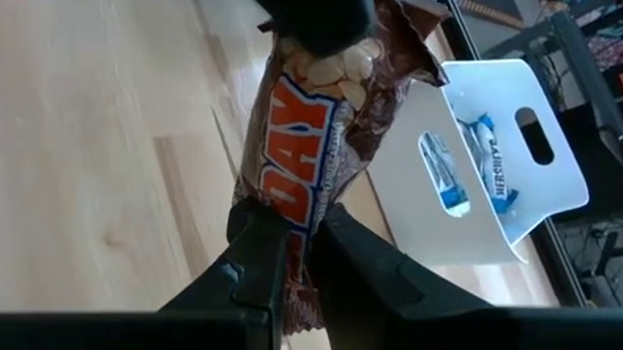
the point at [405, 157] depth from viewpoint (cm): 30.4
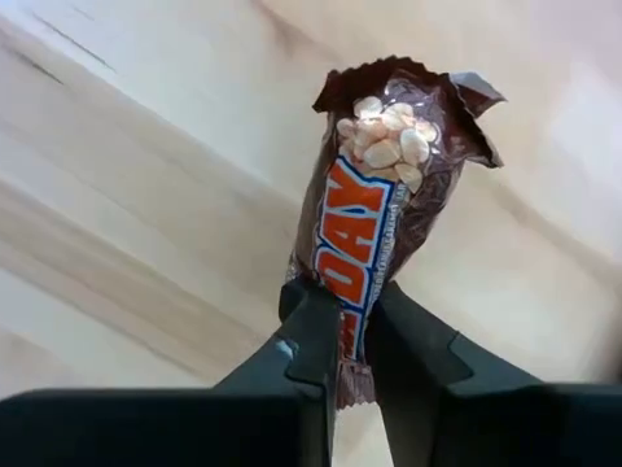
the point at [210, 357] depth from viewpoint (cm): 14.7
